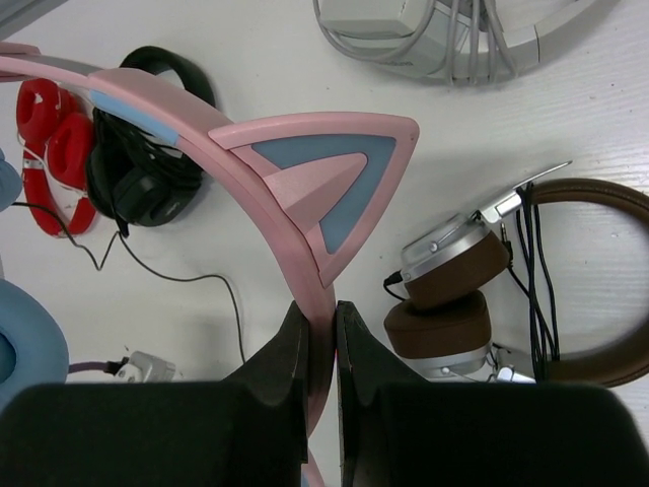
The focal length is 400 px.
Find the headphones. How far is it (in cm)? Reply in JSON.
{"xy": [440, 40], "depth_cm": 23.6}
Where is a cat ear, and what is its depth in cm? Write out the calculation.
Location: (332, 167)
Edges: (278, 202), (390, 116)
Size in pixels = √((390 - 278)² + (202 - 116)²) = 141 px
True size ≈ 3.7 cm
Distance from the camera = focal length · true size / size in pixels = 400 · 3.7 / 141 = 10.5 cm
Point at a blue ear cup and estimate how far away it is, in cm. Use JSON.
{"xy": [34, 357], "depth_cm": 15.6}
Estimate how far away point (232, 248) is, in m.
0.434
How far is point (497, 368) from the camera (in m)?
0.283
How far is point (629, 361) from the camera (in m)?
0.258
